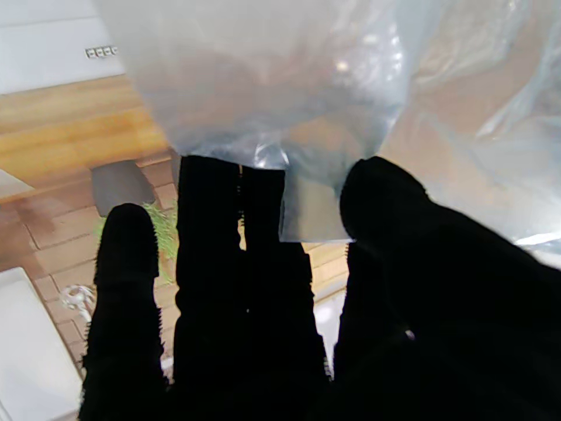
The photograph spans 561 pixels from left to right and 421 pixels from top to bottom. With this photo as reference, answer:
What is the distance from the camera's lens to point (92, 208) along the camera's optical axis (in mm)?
327

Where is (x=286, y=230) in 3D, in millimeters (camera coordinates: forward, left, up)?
(110, -2, -7)

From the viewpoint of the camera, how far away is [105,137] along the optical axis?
1.041 feet

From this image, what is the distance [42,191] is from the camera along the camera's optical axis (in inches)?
11.93

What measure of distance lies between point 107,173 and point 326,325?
0.364m

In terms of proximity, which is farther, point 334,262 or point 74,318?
point 334,262

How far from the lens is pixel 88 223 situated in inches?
12.92

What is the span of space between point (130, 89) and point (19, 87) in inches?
3.61

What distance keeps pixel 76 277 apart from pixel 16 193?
0.102 metres

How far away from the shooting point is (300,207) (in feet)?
0.366

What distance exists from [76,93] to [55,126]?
37 millimetres

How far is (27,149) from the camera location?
0.946 feet

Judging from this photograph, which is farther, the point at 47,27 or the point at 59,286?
the point at 59,286

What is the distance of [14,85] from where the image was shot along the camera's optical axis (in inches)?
10.59

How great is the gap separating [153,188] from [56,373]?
23.2cm

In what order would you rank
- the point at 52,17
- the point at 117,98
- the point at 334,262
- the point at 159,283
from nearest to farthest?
1. the point at 52,17
2. the point at 117,98
3. the point at 159,283
4. the point at 334,262

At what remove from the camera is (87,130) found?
308mm

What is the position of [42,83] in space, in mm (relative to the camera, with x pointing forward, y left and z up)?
(279, 216, 115)

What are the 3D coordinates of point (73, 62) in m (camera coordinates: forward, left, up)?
(0.285, 0.190, 0.136)

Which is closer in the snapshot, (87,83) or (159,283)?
(87,83)

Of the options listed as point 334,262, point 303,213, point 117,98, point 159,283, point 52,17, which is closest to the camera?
point 303,213

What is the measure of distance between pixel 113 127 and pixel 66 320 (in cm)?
21.4

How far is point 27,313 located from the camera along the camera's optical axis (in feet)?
1.050
